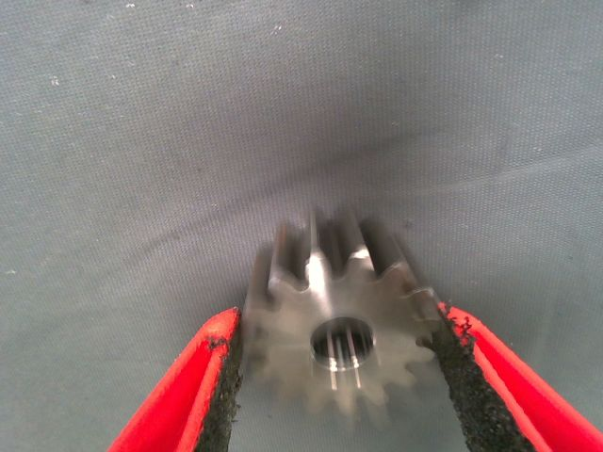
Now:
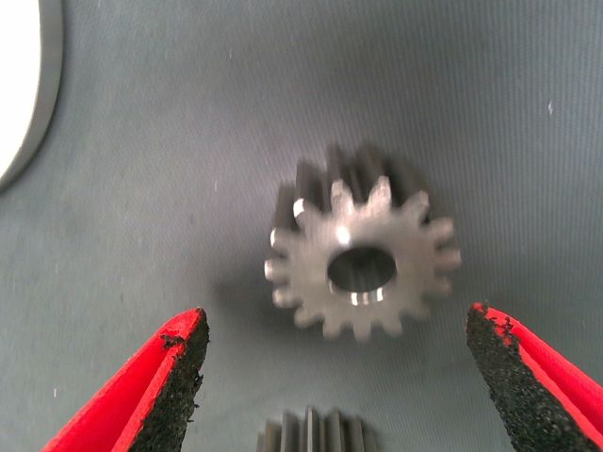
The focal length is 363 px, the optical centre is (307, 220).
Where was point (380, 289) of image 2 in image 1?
moved
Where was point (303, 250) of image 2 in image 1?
moved
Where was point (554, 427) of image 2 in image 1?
on the gripper
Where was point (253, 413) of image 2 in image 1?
[251, 219]
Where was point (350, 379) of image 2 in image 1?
[394, 171]
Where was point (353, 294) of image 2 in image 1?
moved
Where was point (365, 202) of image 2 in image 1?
moved
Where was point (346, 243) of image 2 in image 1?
moved
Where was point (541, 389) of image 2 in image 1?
on the gripper
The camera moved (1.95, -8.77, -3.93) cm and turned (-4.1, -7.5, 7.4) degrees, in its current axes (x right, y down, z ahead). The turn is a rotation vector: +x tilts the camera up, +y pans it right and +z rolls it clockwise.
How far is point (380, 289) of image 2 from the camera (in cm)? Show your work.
Match in image 1: it moved, so can't triangulate
Depth ≈ 8.6 cm
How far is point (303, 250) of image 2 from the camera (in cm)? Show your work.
Match in image 1: it moved, so can't triangulate
Depth ≈ 8.0 cm
